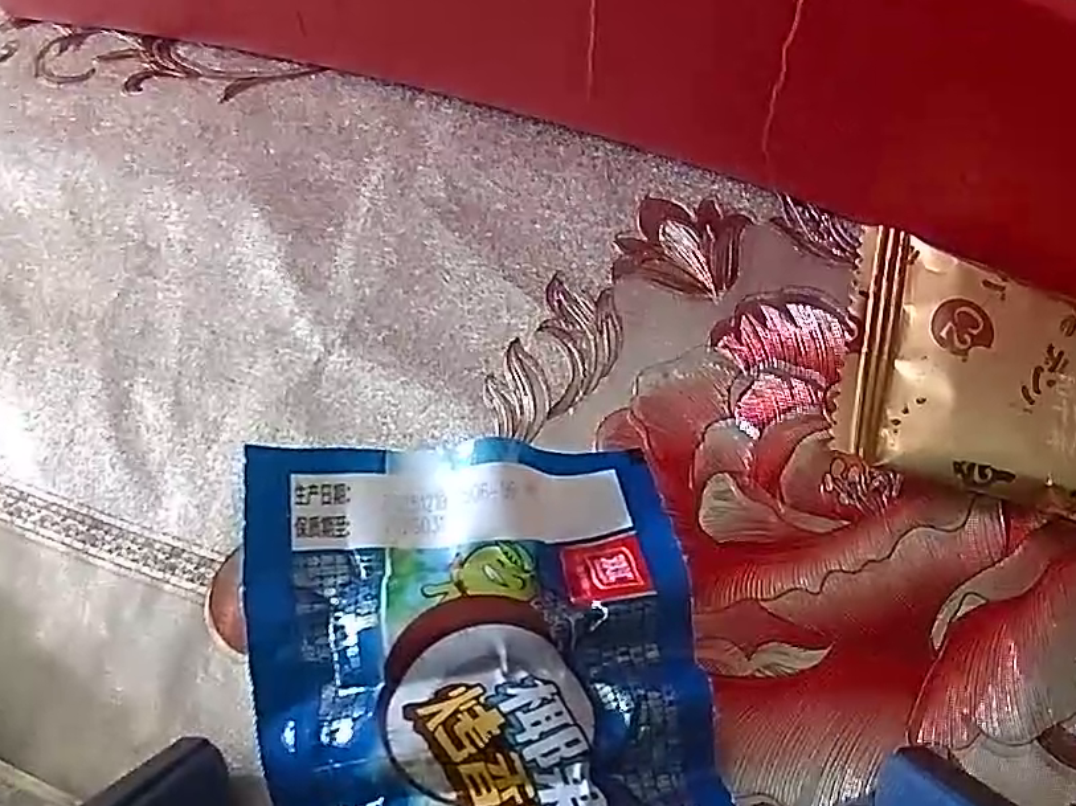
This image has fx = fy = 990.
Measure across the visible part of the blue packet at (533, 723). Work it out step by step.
True span ≈ 6.7 cm
Edge pixels: (260, 748), (710, 708)
Span in the image = √((710 - 260)² + (748 - 708)²) = 452 px
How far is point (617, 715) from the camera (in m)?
0.14
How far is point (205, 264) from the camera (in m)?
0.18
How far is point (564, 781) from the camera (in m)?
0.13
